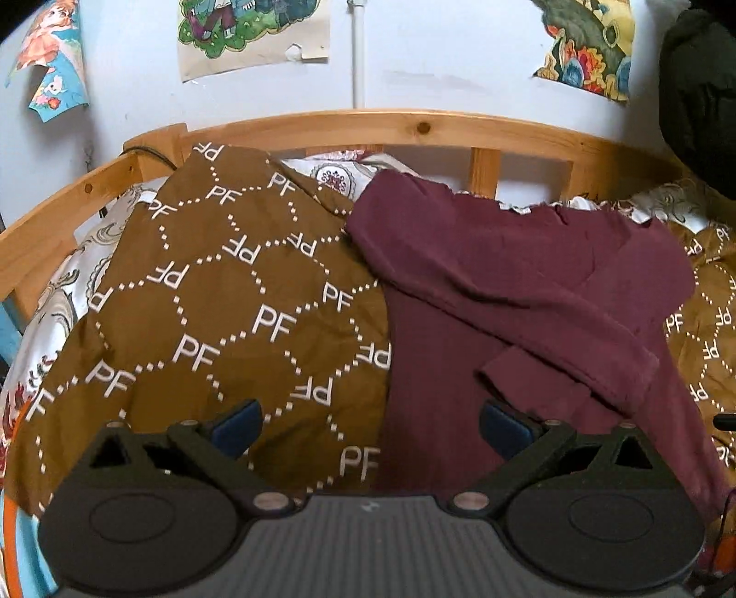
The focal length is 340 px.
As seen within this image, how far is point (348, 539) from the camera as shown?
0.160 feet

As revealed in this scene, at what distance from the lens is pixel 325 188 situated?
0.375 meters

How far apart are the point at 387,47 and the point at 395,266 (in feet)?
1.246

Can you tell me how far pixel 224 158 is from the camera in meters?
0.322

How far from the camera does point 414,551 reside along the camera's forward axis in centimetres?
4.6

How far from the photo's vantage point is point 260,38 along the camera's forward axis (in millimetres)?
382

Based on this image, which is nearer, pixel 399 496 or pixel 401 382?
pixel 399 496

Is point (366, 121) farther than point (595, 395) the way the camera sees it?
Yes

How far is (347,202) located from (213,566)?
378mm

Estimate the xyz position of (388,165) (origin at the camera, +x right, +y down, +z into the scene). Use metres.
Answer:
(0.023, -0.230, 0.479)

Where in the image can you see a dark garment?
(703,100)

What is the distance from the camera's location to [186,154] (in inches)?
17.05

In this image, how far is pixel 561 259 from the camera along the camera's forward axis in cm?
35.1

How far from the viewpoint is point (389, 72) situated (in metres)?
0.443

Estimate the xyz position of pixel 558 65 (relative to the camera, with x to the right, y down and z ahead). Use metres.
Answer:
(0.330, -0.452, 0.414)

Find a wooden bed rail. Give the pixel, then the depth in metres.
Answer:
[368, 123], 0.442 metres

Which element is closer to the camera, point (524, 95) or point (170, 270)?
point (170, 270)

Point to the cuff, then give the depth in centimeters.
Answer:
(511,373), 28.4 centimeters

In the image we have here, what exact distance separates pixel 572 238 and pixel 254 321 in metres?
0.374

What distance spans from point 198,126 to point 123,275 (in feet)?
1.292
